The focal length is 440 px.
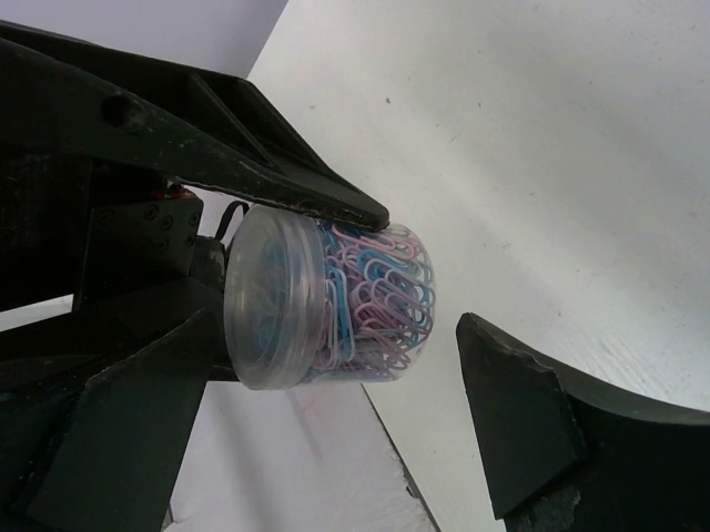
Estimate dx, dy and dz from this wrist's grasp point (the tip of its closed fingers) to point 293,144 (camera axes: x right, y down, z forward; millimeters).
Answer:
(-15, -62, 3)

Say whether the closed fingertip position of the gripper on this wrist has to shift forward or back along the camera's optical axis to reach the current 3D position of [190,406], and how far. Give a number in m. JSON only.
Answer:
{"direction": "back", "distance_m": 0.022}

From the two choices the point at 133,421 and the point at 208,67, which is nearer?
the point at 133,421

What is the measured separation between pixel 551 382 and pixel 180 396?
3.72 inches

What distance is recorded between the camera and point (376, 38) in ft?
1.49

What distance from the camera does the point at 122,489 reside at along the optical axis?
9.1cm

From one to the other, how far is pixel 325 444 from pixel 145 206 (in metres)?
0.39

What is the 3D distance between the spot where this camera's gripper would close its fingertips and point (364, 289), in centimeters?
2.9

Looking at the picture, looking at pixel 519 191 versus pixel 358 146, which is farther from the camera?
pixel 358 146

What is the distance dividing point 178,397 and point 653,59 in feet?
1.13

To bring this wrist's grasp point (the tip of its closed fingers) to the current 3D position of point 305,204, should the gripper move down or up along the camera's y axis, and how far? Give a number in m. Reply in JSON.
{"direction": "up", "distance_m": 0.037}

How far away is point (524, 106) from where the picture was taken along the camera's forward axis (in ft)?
1.12

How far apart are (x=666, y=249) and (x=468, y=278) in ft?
0.46

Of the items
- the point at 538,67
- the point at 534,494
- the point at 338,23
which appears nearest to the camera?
the point at 534,494

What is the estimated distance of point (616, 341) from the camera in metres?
0.29

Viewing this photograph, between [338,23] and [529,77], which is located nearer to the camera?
[529,77]

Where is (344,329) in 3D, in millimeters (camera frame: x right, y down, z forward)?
(-3, 16, 123)

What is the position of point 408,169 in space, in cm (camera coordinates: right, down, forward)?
(5.2, -10.0, 41.8)

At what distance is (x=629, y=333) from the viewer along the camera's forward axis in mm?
287

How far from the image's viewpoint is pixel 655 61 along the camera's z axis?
0.28m

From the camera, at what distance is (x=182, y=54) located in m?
0.59

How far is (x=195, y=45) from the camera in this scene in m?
0.59

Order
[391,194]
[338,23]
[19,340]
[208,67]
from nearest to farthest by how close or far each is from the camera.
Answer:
[19,340] < [391,194] < [338,23] < [208,67]

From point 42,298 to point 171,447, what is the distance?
3.28 inches

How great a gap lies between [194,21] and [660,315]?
616 mm

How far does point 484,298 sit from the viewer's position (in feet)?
1.18

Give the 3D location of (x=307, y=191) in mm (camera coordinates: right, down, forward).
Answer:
(-14, -24, 128)
